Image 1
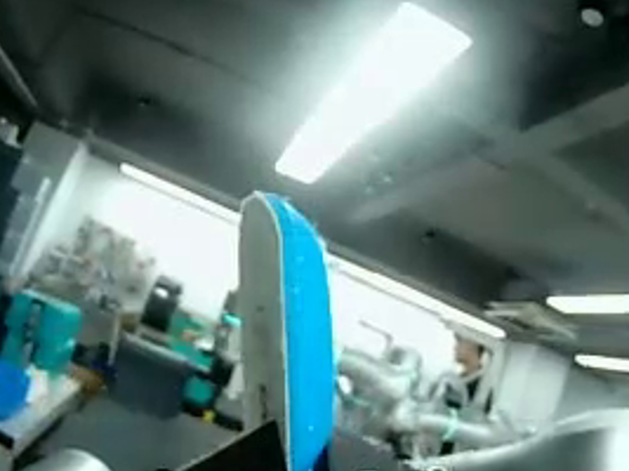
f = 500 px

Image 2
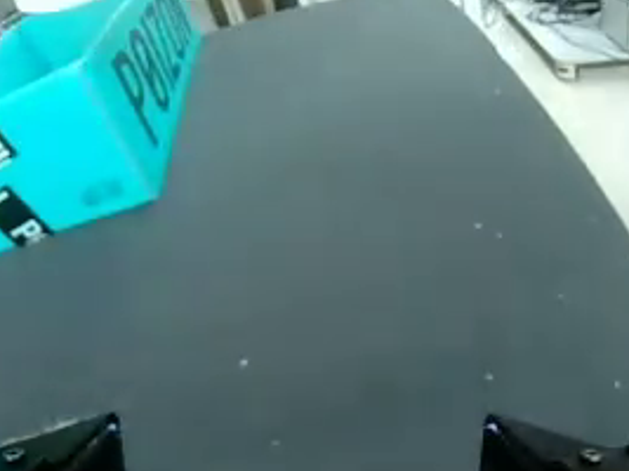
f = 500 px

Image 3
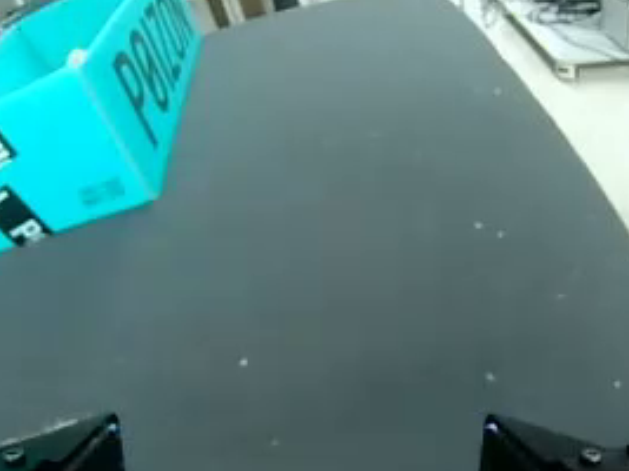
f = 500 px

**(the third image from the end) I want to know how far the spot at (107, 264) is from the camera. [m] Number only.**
6.27

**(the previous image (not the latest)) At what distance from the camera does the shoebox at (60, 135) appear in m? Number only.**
0.39

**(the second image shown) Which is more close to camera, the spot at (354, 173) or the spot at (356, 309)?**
spot at (356, 309)

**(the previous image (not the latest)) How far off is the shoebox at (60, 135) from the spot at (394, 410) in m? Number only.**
0.35

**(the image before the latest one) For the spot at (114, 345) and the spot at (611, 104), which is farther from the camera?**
spot at (611, 104)

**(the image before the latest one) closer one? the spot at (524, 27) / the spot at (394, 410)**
spot at (394, 410)

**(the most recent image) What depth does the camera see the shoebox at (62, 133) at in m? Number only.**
0.39

